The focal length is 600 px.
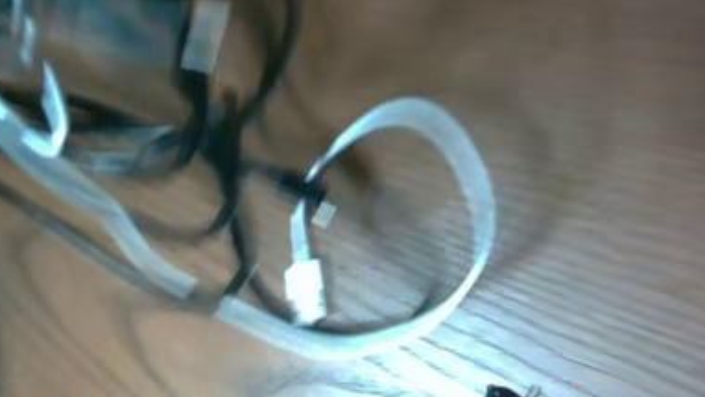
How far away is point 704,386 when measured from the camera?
20.0 centimetres

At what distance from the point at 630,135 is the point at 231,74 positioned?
0.558ft

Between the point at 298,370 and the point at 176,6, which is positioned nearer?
the point at 298,370

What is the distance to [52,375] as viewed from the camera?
35.4 cm

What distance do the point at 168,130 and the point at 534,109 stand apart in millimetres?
178

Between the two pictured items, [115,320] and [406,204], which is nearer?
[406,204]

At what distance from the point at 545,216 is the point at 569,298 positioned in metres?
0.029

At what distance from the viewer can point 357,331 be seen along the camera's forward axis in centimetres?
25.4

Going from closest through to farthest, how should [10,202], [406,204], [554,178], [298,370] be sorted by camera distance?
[554,178], [406,204], [298,370], [10,202]

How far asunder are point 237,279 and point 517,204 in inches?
5.24

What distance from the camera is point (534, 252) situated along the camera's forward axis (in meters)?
0.223

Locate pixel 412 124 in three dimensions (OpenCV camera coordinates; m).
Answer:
(0.022, -0.029, 0.244)

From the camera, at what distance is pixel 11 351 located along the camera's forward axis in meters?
0.376

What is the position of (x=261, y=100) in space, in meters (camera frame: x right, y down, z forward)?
(-0.043, -0.045, 0.278)

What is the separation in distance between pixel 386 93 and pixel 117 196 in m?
0.169

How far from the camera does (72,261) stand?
344 millimetres

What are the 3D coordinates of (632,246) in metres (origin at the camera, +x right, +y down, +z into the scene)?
(0.090, 0.016, 0.209)

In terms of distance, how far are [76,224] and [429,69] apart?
22.8 cm

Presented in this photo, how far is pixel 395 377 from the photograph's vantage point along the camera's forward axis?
24.6 cm

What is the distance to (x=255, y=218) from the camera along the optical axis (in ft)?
0.916

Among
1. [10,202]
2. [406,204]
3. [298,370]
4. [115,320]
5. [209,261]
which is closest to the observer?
[406,204]

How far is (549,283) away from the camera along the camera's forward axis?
22.0 centimetres

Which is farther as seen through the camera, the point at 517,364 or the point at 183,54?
the point at 183,54
